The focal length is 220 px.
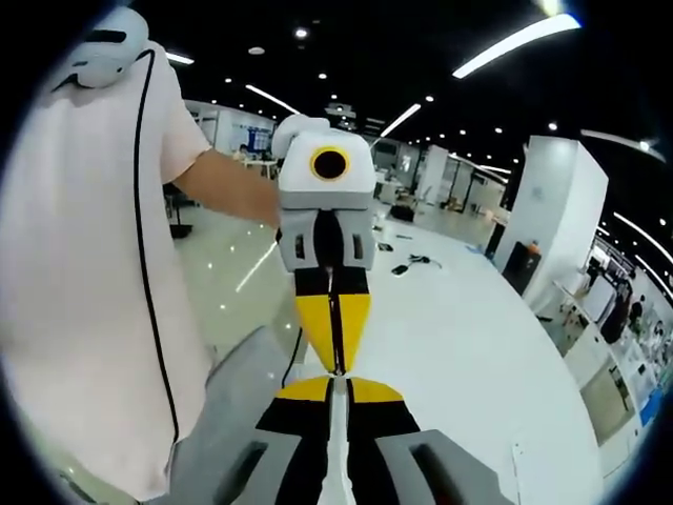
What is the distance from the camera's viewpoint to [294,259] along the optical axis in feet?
0.54

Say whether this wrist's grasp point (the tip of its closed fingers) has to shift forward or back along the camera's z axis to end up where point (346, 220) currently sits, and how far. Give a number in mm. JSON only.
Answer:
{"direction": "forward", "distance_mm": 38}

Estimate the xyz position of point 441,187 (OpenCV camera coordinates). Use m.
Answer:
(3.118, -2.505, 5.808)

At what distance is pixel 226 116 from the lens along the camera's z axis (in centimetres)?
427.1

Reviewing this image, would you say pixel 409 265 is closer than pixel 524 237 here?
Yes

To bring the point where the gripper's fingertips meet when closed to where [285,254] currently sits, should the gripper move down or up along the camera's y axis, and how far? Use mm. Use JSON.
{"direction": "up", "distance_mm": 68}

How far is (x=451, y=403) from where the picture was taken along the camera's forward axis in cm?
44.6

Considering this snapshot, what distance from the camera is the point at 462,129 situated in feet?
12.70

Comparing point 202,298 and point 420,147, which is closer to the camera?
point 202,298

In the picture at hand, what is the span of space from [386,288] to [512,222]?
3016 mm

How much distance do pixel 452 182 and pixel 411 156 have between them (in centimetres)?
146.3

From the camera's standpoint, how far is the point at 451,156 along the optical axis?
17.338 feet

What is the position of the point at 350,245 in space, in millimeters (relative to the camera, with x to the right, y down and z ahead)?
(10, -20, 170)

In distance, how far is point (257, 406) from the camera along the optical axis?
1.069ft

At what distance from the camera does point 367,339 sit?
615 mm

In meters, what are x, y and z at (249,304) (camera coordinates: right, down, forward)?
(-0.792, 0.302, 1.896)

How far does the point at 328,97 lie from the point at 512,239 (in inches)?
198.81

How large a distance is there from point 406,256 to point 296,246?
3.595 feet

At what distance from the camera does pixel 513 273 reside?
216.1 cm

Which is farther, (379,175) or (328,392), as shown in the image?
(379,175)

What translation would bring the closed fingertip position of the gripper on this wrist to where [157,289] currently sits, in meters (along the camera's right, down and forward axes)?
(-0.189, -0.037, 0.039)

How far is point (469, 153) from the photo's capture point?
5013 mm

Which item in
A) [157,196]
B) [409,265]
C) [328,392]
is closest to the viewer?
[328,392]

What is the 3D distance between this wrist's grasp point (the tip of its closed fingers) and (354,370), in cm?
43.2

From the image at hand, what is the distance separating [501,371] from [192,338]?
2.759 feet

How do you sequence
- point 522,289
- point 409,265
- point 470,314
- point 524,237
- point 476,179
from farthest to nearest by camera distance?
1. point 476,179
2. point 524,237
3. point 522,289
4. point 409,265
5. point 470,314

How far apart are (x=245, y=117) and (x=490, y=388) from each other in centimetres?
707.4
